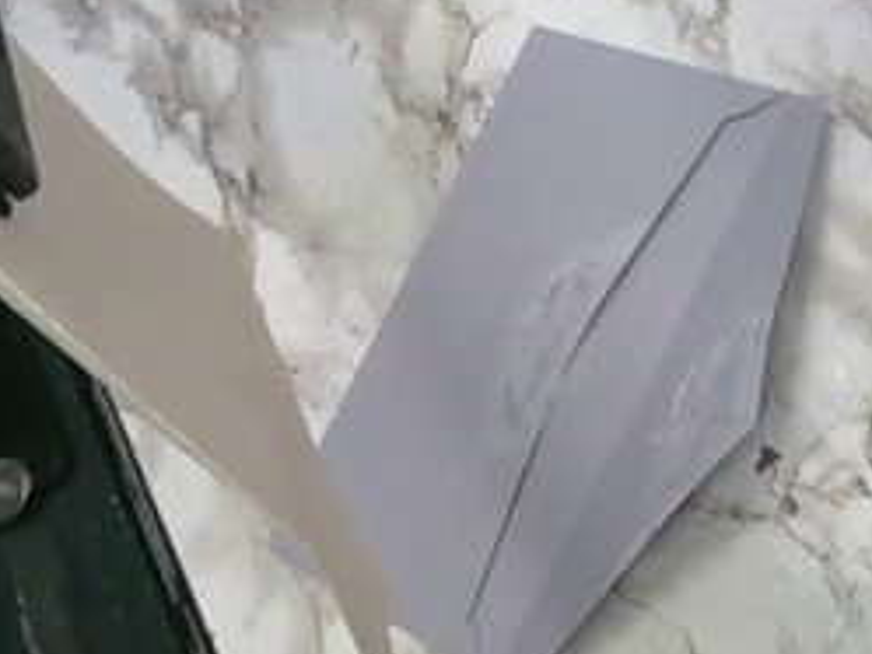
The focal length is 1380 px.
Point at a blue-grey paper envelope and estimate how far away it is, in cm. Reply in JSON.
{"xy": [558, 375], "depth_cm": 47.3}
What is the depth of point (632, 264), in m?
0.469
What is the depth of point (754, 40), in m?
0.467
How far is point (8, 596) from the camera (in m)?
0.584
